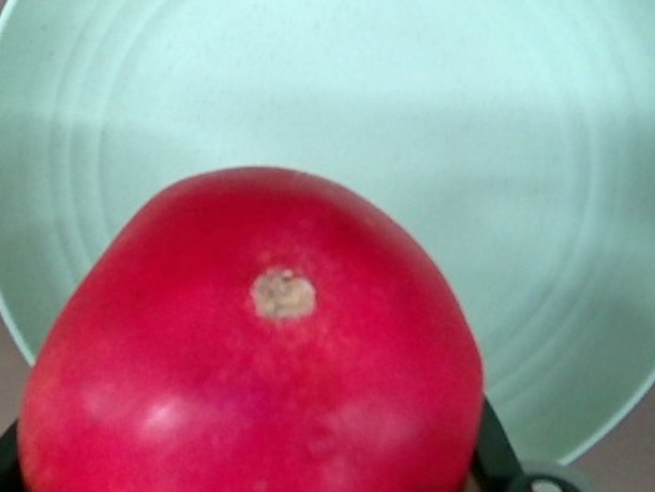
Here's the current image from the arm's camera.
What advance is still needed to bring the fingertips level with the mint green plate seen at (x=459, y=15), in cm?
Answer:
6.5
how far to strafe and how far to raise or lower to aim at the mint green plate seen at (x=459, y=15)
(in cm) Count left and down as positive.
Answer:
-5.5, -9.3
